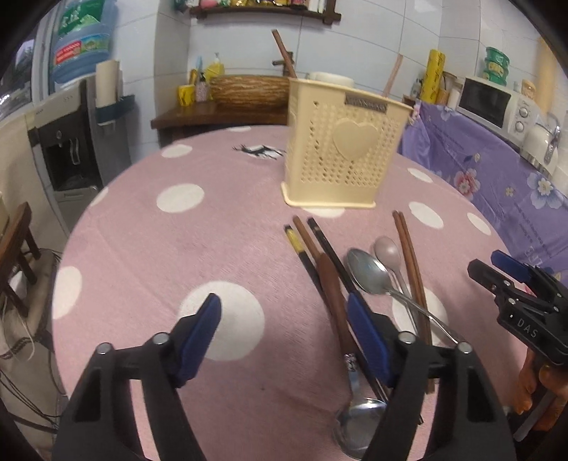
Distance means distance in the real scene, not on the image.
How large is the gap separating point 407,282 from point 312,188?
0.157 m

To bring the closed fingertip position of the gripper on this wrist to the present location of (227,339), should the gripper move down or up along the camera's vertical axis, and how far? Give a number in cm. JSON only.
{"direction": "down", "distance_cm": 4.1}

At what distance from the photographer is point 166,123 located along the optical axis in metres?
0.655

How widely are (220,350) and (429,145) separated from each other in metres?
1.124

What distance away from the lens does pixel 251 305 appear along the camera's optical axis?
16.9 centimetres

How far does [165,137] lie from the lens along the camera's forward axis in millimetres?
752

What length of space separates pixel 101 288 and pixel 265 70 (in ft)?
3.979

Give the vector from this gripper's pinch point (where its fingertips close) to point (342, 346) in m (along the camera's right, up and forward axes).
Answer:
(0.044, -0.049, 0.017)

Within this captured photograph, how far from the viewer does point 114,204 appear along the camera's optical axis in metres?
0.247

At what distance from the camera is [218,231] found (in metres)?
0.229

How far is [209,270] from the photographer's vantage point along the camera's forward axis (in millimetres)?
190

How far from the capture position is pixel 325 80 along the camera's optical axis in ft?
1.979

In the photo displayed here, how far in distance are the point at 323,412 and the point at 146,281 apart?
0.183 metres

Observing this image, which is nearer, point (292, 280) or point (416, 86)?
point (292, 280)

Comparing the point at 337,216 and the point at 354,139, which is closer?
the point at 354,139

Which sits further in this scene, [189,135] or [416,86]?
[416,86]

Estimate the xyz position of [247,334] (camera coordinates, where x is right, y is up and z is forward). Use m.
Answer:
(-0.028, -0.073, 0.150)

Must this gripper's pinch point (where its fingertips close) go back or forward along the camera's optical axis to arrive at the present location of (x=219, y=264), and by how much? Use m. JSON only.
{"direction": "forward", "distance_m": 0.066}

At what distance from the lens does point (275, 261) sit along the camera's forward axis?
20.7cm

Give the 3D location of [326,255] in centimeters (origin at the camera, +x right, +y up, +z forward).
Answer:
(4.1, -1.7, 21.2)

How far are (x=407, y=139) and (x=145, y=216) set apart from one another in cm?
92.4

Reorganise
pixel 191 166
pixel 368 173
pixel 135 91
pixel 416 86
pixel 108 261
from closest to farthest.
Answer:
1. pixel 108 261
2. pixel 368 173
3. pixel 191 166
4. pixel 135 91
5. pixel 416 86

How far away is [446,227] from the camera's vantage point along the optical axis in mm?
290

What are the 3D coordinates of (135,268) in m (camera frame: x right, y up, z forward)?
(-0.147, -0.031, 0.178)

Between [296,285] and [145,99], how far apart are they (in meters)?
0.939

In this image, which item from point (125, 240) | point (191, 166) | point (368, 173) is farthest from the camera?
point (191, 166)

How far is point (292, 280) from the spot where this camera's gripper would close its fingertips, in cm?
6.2
